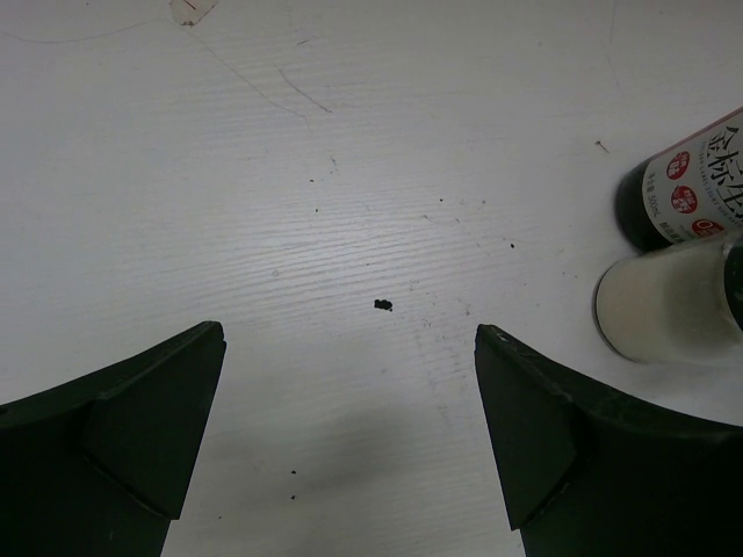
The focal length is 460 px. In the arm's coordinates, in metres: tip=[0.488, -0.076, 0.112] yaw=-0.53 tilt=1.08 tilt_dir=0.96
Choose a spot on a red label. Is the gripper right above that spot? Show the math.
Red label: pixel (679, 163)
Where the gripper would land: (327, 347)
Offset right in the picture ~ 0.175 m
Offset up in the picture ~ 0.092 m
Picture right, in the arm's axes = (cos(yaw), sin(yaw)) = (cos(-0.53), sin(-0.53)) = (0.863, -0.506)
Picture up, in the arm's axes = (-sin(yaw), cos(yaw)) = (0.506, 0.863)
Move = offset right * picture right + offset up * picture up = 0.175 * (0.863, -0.506) + 0.092 * (0.506, 0.863) = (0.198, -0.009) m
Target = tip + move = (0.488, -0.076) + (0.198, -0.009) = (0.686, -0.085) m
Distance to move = sqrt(0.198**2 + (-0.009)**2) = 0.198 m
Lined up (within 0.02 m)? 0.198 >= 0.02, so no
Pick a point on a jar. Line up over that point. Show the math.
Jar: pixel (666, 304)
Where the gripper would land: (327, 347)
Offset right in the picture ~ 0.157 m
Offset up in the picture ~ 0.018 m
Picture right, in the arm's axes = (cos(yaw), sin(yaw)) = (cos(-0.53), sin(-0.53)) = (0.863, -0.506)
Picture up, in the arm's axes = (-sin(yaw), cos(yaw)) = (0.506, 0.863)
Move = offset right * picture right + offset up * picture up = 0.157 * (0.863, -0.506) + 0.018 * (0.506, 0.863) = (0.145, -0.064) m
Target = tip + move = (0.488, -0.076) + (0.145, -0.064) = (0.633, -0.140) m
Distance to move = sqrt(0.145**2 + (-0.064)**2) = 0.158 m
Lined up to begin with (within 0.02 m)? 0.158 >= 0.02, so no
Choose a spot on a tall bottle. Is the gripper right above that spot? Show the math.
Tall bottle: pixel (682, 196)
Where the gripper would land: (327, 347)
Offset right in the picture ~ 0.176 m
Offset up in the picture ~ 0.074 m
Picture right, in the arm's axes = (cos(yaw), sin(yaw)) = (cos(-0.53), sin(-0.53)) = (0.863, -0.506)
Picture up, in the arm's axes = (-sin(yaw), cos(yaw)) = (0.506, 0.863)
Move = offset right * picture right + offset up * picture up = 0.176 * (0.863, -0.506) + 0.074 * (0.506, 0.863) = (0.189, -0.025) m
Target = tip + move = (0.488, -0.076) + (0.189, -0.025) = (0.677, -0.101) m
Distance to move = sqrt(0.189**2 + (-0.025)**2) = 0.191 m
Lined up (within 0.02 m)? 0.191 >= 0.02, so no
